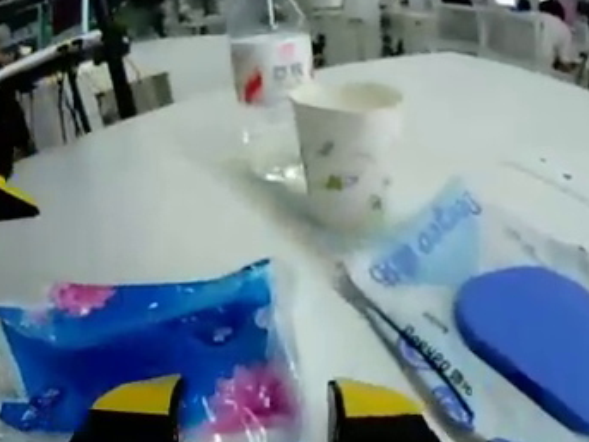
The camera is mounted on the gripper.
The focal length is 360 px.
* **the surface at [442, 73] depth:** 61.7 centimeters
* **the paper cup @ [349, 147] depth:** 18.7 centimeters
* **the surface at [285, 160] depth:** 27.8 centimeters
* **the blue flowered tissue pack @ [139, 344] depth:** 12.7 centimeters
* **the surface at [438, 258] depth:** 18.1 centimeters
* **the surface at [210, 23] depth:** 487.6 centimeters
